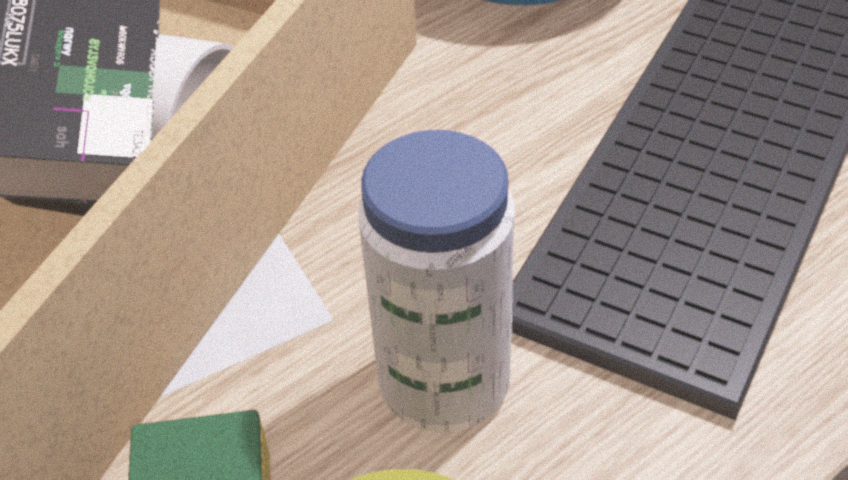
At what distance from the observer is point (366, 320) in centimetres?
60.3

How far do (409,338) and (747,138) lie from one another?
0.888ft

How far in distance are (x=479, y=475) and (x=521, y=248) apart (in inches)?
5.69

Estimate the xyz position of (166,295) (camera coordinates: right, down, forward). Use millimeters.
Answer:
(-124, 27, 551)

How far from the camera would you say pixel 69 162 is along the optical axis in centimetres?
54.4

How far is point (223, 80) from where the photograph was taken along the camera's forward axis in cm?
55.2

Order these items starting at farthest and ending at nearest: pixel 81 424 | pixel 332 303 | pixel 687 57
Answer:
pixel 687 57, pixel 332 303, pixel 81 424

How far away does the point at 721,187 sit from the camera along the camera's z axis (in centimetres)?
63.3

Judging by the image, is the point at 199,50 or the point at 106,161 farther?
the point at 199,50

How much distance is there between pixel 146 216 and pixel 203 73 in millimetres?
189

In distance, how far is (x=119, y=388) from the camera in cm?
53.6

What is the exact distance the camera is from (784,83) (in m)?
0.690

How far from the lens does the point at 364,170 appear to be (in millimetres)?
472

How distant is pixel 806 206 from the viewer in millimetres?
625

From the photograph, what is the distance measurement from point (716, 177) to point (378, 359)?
230 millimetres

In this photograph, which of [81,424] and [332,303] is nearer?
[81,424]

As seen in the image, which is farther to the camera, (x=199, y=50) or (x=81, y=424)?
(x=199, y=50)

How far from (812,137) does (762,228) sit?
0.081 m

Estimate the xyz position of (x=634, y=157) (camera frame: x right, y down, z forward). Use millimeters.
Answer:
(120, -47, 652)

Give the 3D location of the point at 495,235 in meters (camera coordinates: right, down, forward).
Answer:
(0.029, -0.002, 0.466)

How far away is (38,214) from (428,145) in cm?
29.0

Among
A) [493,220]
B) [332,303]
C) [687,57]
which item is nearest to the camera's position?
[493,220]

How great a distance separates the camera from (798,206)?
0.621 m
